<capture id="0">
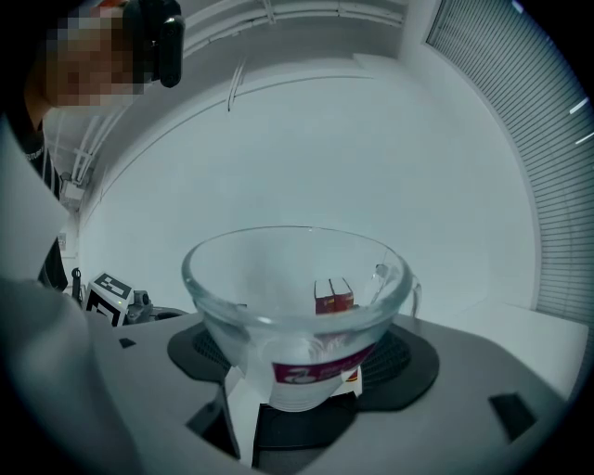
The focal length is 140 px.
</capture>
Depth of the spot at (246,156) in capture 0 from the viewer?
roughly 56.4 cm

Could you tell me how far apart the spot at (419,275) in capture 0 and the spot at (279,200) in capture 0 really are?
roughly 60.7 cm

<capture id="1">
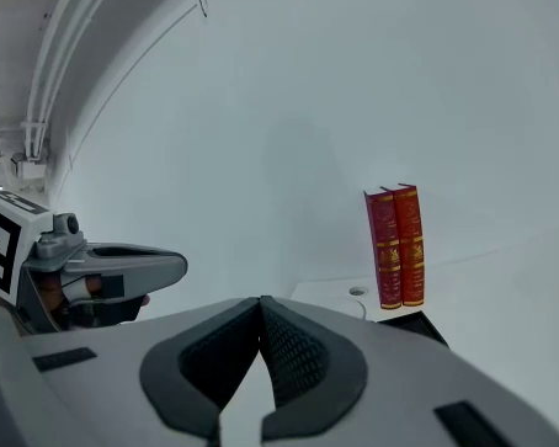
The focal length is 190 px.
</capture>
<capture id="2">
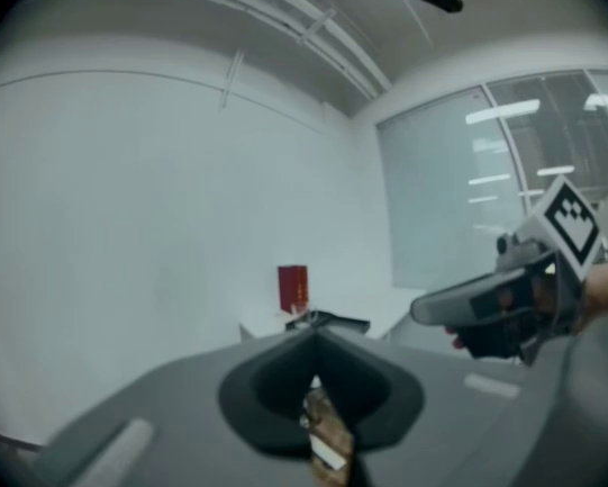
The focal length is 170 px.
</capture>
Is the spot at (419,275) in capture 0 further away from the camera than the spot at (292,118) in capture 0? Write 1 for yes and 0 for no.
0

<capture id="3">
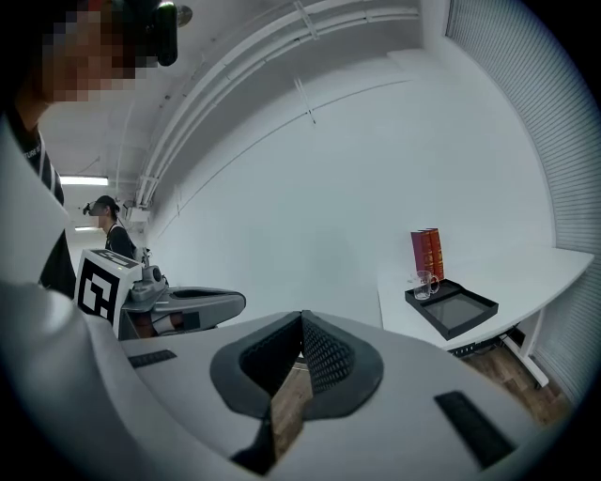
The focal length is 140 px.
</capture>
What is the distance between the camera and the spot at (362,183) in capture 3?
roughly 82.6 cm

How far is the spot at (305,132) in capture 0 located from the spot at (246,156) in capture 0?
roughly 28.7 cm

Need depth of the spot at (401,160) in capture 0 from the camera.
roughly 46.6 cm

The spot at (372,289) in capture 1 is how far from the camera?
roughly 49.7 cm

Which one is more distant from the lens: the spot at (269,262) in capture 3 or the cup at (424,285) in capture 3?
the spot at (269,262) in capture 3

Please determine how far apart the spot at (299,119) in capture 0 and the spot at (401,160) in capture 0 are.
roughly 49.5 cm

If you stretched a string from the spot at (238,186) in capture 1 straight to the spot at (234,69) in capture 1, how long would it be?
roughly 46.1 cm

